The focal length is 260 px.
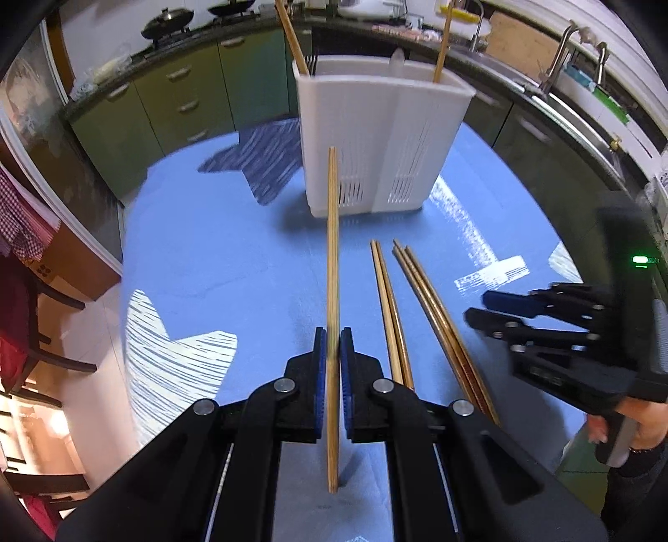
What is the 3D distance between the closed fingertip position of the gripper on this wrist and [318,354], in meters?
0.03

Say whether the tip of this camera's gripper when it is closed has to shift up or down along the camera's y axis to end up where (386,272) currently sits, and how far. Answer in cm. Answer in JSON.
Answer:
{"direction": "up", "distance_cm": 3.5}

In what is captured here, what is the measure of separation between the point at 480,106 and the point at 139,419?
1.00 metres

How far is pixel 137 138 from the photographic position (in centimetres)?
96.0

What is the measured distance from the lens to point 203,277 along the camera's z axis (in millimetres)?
240

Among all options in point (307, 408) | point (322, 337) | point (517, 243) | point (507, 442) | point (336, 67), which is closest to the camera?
point (507, 442)

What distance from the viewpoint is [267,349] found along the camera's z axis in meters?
0.21

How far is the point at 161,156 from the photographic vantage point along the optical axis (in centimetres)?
117.5

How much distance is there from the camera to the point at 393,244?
10.43 inches

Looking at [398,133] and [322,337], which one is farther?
[398,133]

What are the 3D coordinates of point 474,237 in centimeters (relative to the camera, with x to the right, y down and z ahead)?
(17.1, -4.3, 27.4)

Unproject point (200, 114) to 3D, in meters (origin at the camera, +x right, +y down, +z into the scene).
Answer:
(-0.762, -0.921, 1.134)

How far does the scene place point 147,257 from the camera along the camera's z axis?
0.823ft

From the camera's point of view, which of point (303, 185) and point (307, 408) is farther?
point (303, 185)

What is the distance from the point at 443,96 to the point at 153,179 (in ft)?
1.33

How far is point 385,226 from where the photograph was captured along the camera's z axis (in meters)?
0.28

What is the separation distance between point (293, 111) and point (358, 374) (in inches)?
72.19

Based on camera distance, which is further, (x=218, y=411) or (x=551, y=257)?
(x=551, y=257)

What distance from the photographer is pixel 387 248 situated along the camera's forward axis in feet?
0.86

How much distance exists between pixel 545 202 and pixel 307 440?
2.849ft

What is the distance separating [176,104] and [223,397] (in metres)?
1.50

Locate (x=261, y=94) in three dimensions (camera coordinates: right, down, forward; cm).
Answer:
(-43.6, -112.0, 127.8)

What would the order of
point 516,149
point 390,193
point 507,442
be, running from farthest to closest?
1. point 516,149
2. point 390,193
3. point 507,442

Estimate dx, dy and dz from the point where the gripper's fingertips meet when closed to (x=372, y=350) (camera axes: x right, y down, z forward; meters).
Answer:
(0.035, 0.032, 0.082)

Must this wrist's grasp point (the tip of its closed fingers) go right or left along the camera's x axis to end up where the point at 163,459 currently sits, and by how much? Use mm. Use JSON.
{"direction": "left", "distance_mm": 45}

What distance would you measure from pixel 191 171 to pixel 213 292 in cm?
21.0

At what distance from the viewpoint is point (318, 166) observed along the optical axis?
208 mm
